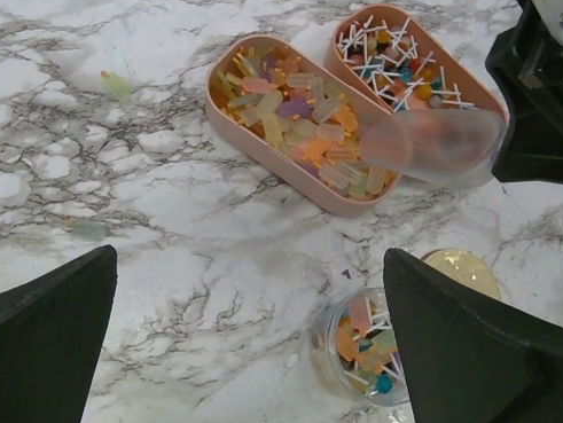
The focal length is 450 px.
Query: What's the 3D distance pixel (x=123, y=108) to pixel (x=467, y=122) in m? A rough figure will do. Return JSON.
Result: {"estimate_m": 0.29}
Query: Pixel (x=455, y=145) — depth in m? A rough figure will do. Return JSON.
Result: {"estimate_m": 0.30}
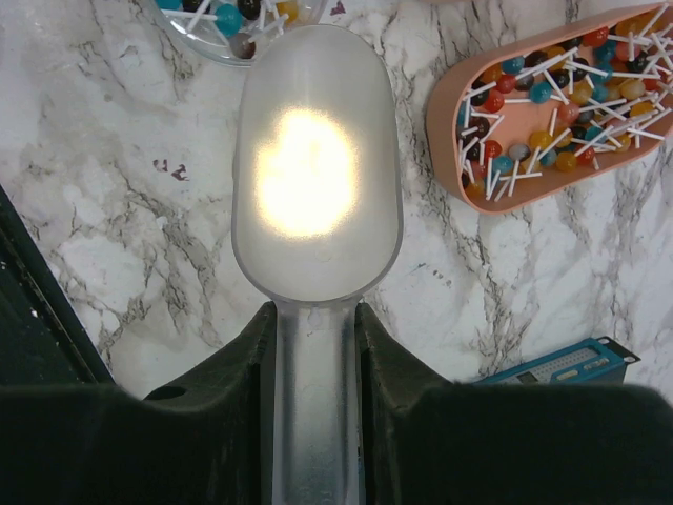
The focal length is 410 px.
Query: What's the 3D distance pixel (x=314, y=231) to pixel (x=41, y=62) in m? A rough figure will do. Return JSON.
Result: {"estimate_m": 0.19}
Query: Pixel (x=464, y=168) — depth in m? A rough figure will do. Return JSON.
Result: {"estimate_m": 0.29}
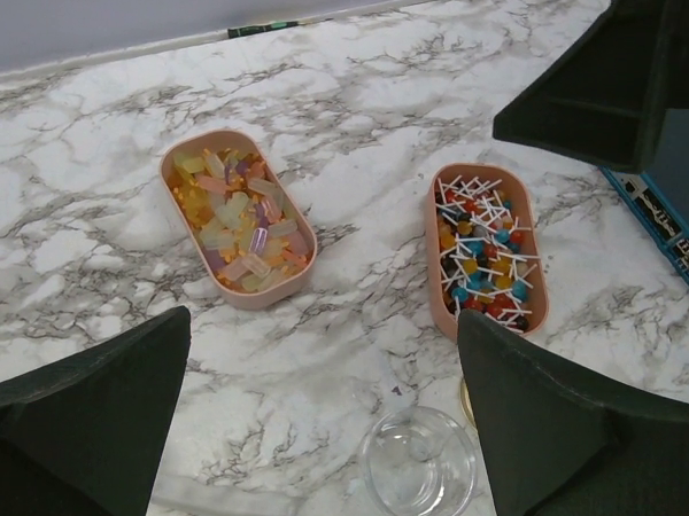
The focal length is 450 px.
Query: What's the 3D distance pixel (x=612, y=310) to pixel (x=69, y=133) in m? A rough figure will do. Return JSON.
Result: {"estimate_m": 0.62}
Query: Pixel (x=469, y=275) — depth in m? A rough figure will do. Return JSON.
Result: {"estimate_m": 0.43}
